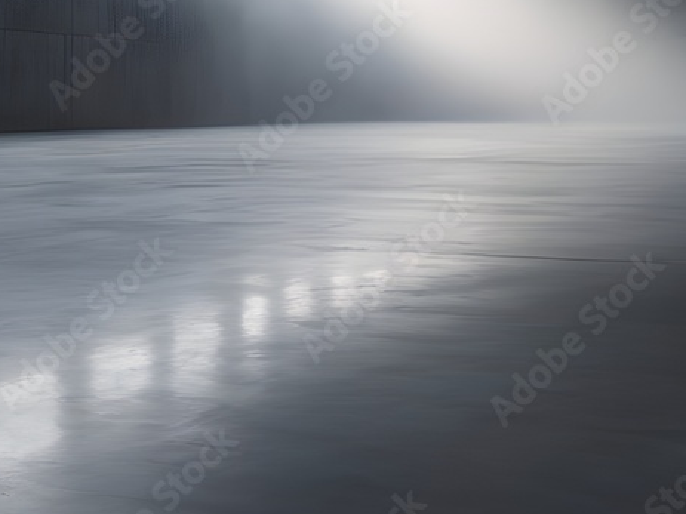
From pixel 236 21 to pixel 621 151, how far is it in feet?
38.4

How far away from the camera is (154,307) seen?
9.01ft

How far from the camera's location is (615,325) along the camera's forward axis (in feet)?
7.94

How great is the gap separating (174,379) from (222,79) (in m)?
19.2

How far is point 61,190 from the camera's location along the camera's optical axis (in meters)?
6.42

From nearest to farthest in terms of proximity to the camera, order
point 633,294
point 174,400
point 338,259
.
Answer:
point 174,400, point 633,294, point 338,259

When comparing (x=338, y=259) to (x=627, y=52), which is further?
(x=627, y=52)

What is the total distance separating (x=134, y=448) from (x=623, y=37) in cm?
2820

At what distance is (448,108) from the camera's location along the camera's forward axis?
29393 mm

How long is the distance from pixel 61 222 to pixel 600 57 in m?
25.6

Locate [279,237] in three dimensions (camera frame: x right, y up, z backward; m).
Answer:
(-0.23, 0.07, -4.08)

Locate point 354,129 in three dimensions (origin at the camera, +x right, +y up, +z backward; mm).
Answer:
(208, 2215, -19086)

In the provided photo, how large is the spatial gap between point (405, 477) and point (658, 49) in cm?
2785

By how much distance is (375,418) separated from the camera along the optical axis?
1.76 m

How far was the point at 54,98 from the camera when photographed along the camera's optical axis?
17.0 m

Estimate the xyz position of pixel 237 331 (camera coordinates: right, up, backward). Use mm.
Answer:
(-225, -157, -2462)

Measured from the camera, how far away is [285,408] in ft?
6.02

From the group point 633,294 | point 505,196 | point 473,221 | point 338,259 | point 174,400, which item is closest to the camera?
point 174,400

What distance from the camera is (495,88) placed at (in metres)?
29.8

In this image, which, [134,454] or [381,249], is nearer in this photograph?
[134,454]

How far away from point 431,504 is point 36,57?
634 inches

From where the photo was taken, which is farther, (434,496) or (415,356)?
(415,356)

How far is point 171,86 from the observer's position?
19508mm
